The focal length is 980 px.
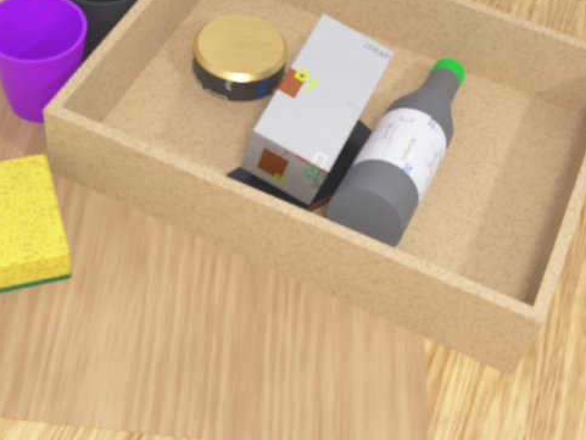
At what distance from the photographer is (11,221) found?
28.45 inches

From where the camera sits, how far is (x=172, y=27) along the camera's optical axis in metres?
0.90

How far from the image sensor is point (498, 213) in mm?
825

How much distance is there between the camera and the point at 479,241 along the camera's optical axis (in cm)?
80.5

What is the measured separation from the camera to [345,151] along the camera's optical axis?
2.744ft

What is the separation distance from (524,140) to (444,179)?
0.09 meters

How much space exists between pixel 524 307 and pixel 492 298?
0.02 metres

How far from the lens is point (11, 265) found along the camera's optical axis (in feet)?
2.30

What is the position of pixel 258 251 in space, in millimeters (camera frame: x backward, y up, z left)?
(-757, -25, 27)

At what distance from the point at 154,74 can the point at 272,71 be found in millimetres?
111

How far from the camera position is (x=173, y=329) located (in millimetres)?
726

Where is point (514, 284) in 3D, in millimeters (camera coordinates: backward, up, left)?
(-784, -51, -175)

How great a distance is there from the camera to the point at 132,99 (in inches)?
33.68

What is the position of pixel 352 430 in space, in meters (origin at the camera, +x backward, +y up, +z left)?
(-0.695, -0.148, -0.042)

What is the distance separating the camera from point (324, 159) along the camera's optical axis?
72.6 centimetres
